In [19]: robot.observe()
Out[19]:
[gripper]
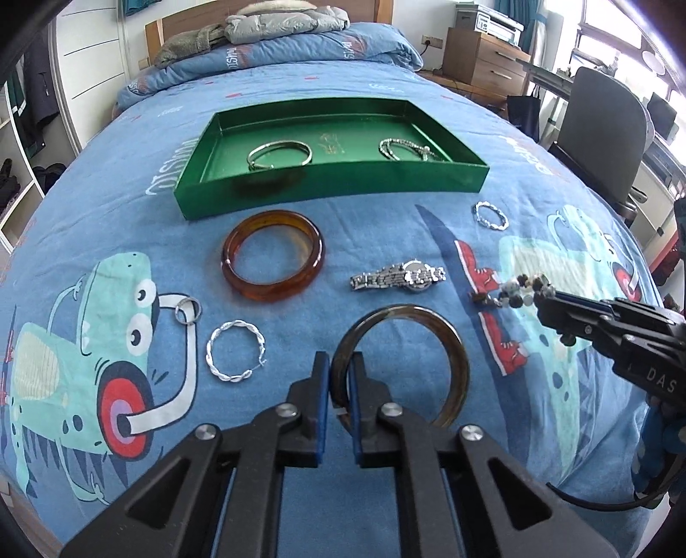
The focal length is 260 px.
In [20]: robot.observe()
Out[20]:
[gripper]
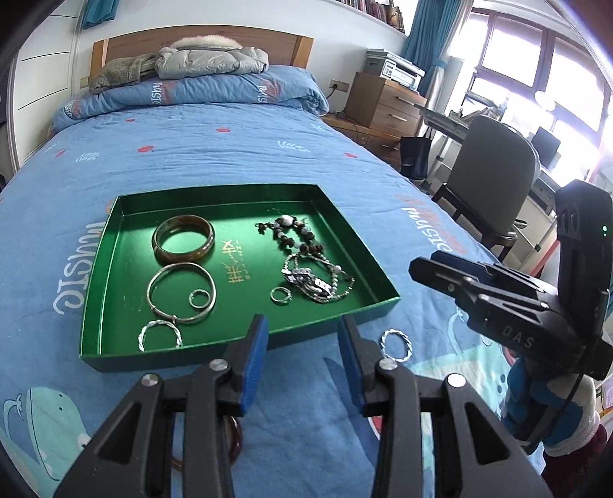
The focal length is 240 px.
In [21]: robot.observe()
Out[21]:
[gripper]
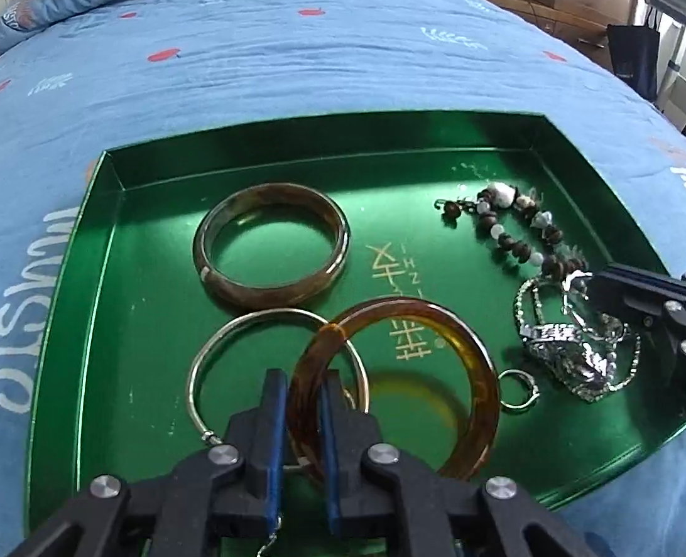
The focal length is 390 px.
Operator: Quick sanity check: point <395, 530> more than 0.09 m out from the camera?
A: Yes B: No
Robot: B: No
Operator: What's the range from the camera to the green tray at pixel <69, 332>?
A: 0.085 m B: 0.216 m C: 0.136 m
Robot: C: 0.136 m
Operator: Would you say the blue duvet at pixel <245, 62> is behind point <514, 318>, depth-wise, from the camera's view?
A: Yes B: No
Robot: A: Yes
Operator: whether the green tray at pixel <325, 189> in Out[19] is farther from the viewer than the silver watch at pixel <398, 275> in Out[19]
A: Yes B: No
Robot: A: Yes
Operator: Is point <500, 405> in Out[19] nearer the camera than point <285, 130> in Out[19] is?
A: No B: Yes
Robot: B: Yes
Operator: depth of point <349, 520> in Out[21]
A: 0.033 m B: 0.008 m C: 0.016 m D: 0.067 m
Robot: D: 0.067 m
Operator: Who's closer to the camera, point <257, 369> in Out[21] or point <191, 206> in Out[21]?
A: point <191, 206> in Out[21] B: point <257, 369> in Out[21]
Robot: B: point <257, 369> in Out[21]
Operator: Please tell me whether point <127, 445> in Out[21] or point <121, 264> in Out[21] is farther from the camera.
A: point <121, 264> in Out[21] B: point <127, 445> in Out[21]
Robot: A: point <121, 264> in Out[21]
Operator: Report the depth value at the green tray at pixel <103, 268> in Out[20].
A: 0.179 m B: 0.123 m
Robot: A: 0.179 m
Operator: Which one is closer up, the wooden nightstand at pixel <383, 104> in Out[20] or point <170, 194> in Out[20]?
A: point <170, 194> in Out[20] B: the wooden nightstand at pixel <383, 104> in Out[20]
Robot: A: point <170, 194> in Out[20]
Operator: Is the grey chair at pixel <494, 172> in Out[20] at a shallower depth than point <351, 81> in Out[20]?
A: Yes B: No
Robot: A: Yes
